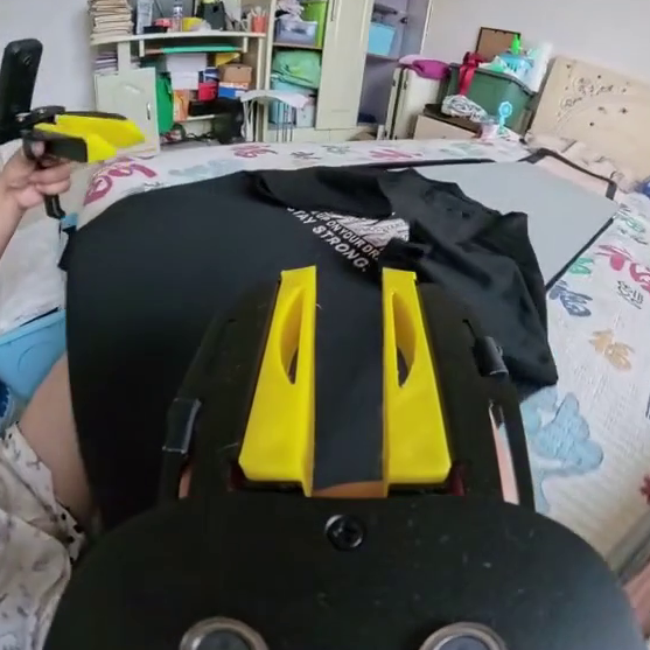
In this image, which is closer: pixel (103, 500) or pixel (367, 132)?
pixel (103, 500)
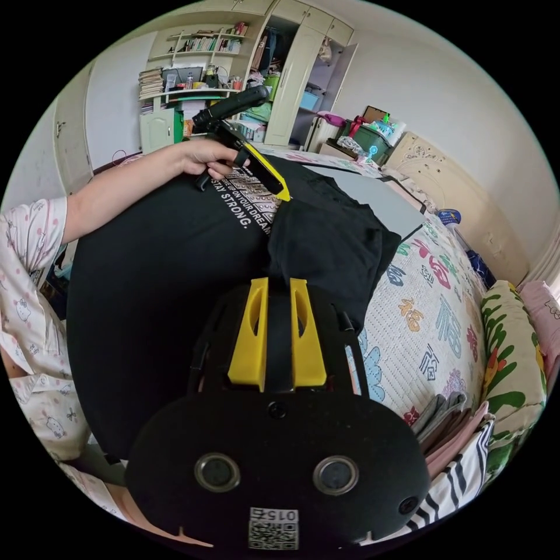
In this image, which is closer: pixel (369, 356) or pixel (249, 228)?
pixel (369, 356)
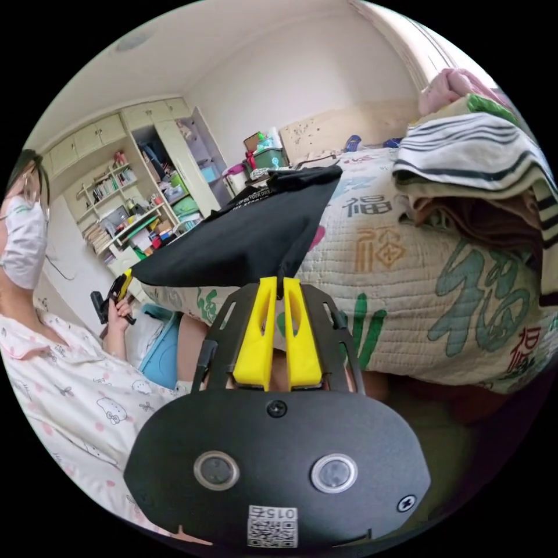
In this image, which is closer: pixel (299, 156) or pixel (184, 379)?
pixel (184, 379)
